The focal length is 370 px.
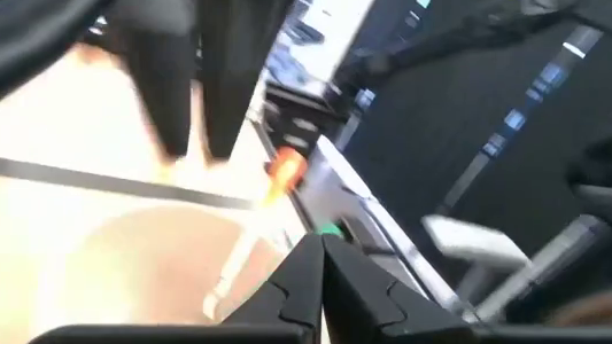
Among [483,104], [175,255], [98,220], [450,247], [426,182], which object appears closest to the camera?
[98,220]

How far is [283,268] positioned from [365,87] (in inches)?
30.64

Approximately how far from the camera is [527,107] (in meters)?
1.85

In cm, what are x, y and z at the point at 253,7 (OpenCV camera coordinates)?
(-1.6, -5.0, 11.5)

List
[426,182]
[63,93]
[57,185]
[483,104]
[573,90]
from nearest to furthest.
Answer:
[57,185] → [63,93] → [573,90] → [483,104] → [426,182]

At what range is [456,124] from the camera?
216.0 cm

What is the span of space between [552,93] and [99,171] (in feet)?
6.50

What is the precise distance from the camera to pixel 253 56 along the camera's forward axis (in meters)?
0.12

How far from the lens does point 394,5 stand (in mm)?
2885

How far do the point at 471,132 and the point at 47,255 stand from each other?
2142 millimetres

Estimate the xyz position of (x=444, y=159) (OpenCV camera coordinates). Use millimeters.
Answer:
(801, -67, 2195)

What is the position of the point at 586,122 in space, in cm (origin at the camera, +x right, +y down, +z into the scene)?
(119.7, -21.2, 164.6)

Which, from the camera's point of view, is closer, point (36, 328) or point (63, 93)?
point (36, 328)

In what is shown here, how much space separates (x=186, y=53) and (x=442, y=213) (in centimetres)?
222.6

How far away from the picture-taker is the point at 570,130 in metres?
1.69

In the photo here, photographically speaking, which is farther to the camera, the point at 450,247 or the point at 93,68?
the point at 450,247

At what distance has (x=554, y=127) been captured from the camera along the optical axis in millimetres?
1742

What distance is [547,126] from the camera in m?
1.77

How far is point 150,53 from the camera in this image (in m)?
0.12

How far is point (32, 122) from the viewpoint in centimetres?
35.9

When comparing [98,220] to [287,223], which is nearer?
[98,220]

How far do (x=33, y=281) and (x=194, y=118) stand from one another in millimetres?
187

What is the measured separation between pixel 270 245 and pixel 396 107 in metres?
2.43
